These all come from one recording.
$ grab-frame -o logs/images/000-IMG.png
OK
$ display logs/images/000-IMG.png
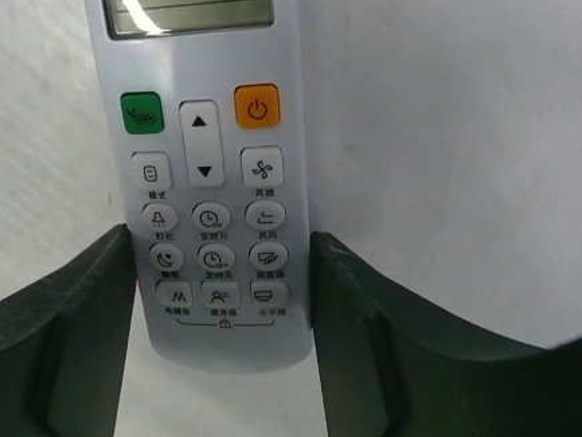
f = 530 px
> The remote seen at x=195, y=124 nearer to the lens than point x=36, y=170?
yes
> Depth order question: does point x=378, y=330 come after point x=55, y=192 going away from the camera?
no
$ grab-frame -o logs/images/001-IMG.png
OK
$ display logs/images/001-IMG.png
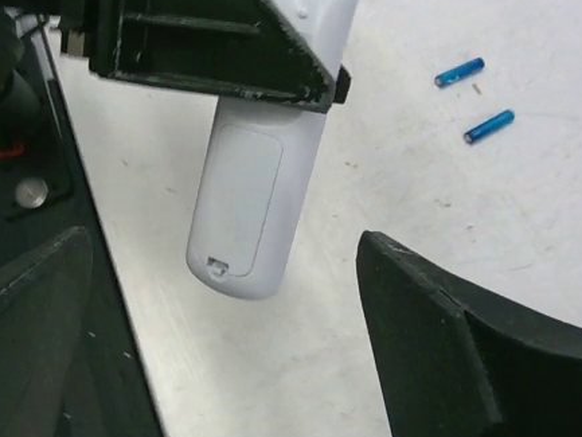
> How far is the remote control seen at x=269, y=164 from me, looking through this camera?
roughly 20 centimeters
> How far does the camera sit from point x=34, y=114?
roughly 46 centimeters
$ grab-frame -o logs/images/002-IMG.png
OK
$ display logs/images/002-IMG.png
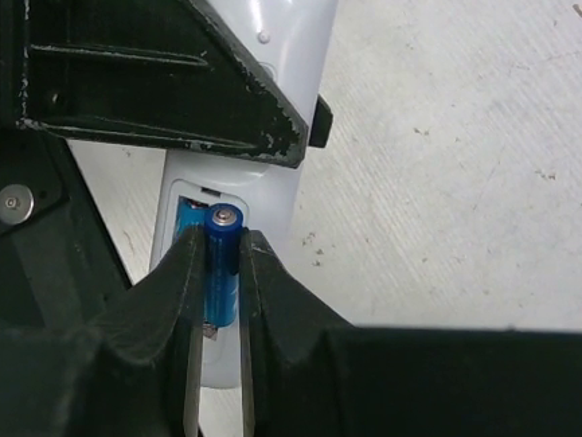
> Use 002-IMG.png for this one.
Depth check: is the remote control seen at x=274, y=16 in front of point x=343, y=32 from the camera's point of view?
yes
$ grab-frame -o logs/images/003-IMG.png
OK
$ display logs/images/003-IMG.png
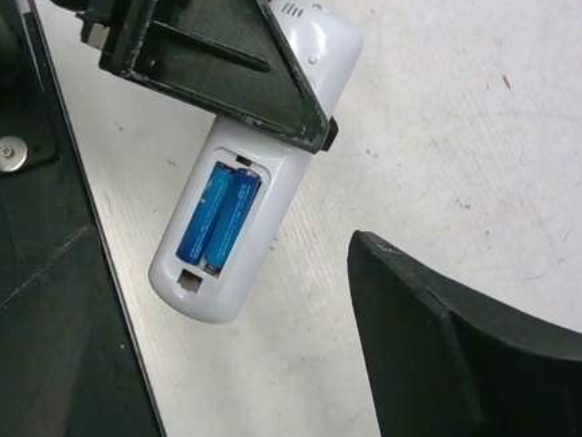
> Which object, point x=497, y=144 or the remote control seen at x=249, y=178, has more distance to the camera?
point x=497, y=144
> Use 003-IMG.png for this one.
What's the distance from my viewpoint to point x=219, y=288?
roughly 23 centimeters
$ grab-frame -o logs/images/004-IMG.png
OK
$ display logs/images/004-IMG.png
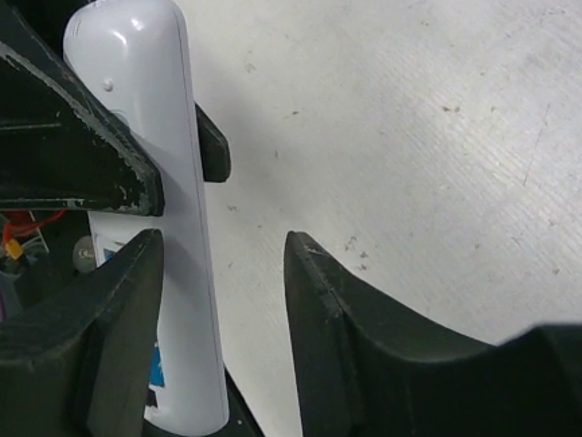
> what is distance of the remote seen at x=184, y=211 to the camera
roughly 15 centimeters
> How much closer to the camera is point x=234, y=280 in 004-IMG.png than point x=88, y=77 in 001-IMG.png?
14 centimeters
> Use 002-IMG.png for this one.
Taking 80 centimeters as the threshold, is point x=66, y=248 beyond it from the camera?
no
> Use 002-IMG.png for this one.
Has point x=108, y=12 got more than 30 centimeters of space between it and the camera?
no
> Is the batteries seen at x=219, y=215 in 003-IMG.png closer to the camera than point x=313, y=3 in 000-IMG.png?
no
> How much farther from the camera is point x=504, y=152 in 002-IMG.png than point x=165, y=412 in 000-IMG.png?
16 centimeters
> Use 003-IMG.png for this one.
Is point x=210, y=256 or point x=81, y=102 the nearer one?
point x=210, y=256
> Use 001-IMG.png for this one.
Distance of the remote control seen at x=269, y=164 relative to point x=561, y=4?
roughly 43 centimeters
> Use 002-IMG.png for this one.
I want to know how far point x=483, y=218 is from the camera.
roughly 34 centimeters
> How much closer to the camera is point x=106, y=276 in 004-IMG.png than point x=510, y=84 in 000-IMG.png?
3 centimeters
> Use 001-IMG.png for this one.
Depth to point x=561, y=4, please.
roughly 50 centimeters
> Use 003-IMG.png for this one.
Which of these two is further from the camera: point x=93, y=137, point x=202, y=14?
point x=93, y=137
